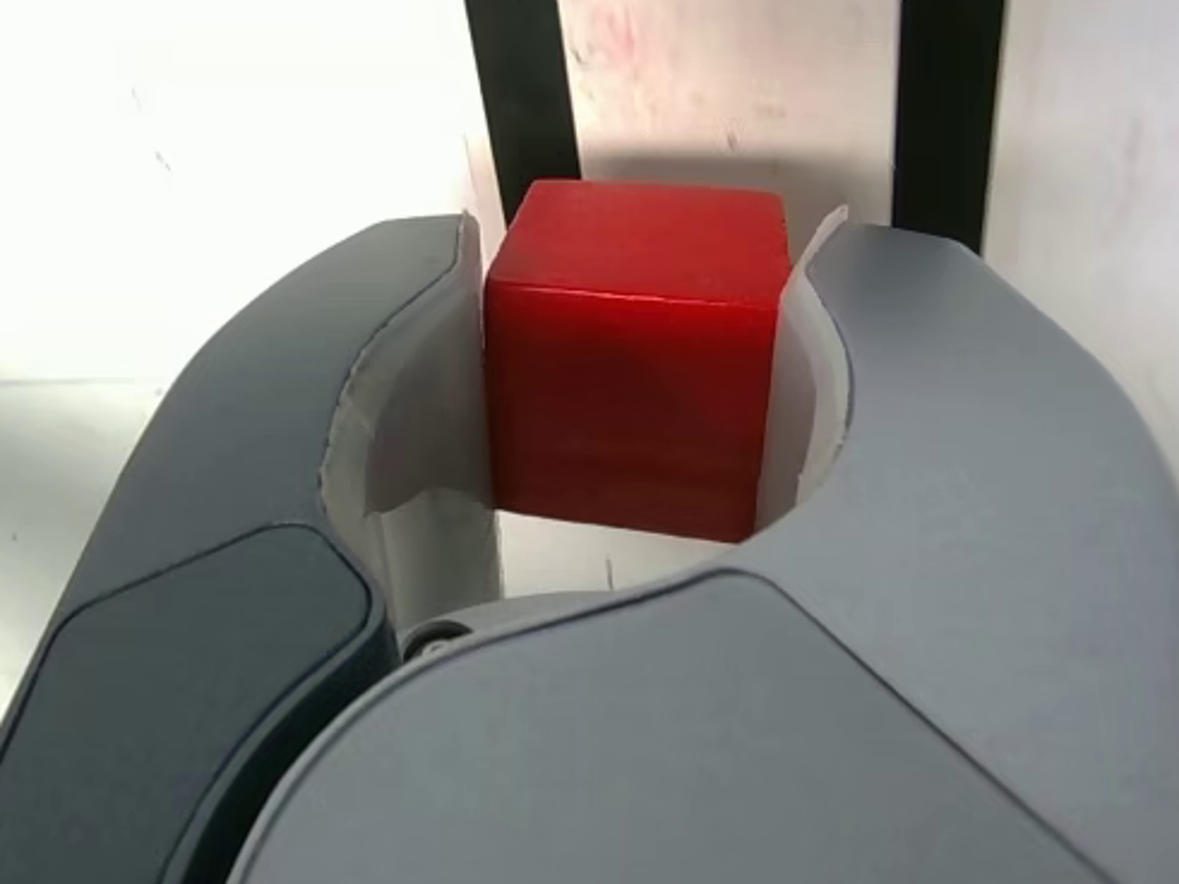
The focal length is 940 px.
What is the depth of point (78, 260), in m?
0.236
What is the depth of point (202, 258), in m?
0.228
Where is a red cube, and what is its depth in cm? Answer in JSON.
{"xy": [632, 296], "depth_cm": 11.4}
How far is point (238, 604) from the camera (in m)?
0.070
